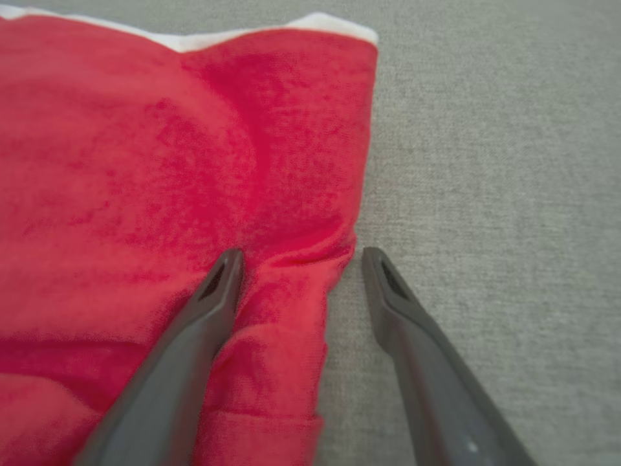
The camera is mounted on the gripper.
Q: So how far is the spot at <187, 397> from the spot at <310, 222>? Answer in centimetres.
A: As the crow flies, the spot at <187, 397> to the spot at <310, 222> is 5.4 centimeters.
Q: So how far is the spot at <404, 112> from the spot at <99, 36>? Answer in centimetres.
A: As the crow flies, the spot at <404, 112> to the spot at <99, 36> is 11.8 centimeters.
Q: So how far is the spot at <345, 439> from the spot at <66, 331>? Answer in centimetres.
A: As the crow flies, the spot at <345, 439> to the spot at <66, 331> is 7.4 centimeters.
